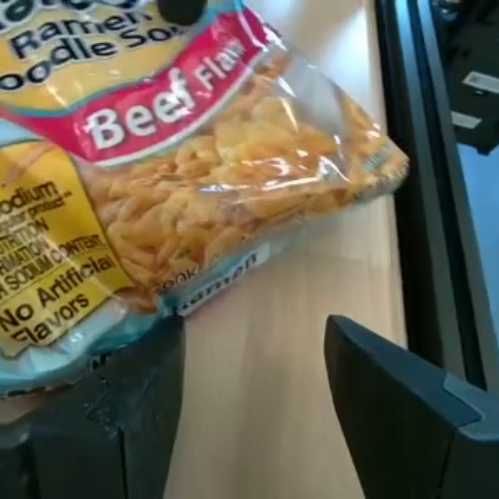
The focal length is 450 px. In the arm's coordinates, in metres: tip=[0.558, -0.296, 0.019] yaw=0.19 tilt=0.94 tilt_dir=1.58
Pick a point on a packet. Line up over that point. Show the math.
Packet: pixel (74, 153)
Where the gripper would land: (240, 348)
Offset right in the picture ≈ -0.047 m
Offset up in the picture ≈ 0.032 m
Picture right, in the arm's axes = (cos(yaw), sin(yaw)) = (cos(0.19), sin(0.19)) = (0.982, 0.189)
Picture up, in the arm's axes = (-sin(yaw), cos(yaw)) = (-0.189, 0.982)
Move = offset right × picture right + offset up × picture up = -0.047 × (0.982, 0.189) + 0.032 × (-0.189, 0.982) = (-0.052, 0.023) m
New position = tip + move = (0.558, -0.296) + (-0.052, 0.023) = (0.506, -0.273) m
Distance to move = √((-0.052)² + 0.023²) = 0.057 m
Lined up to begin with (within 0.02 m)? 0.057 ≥ 0.02, so no
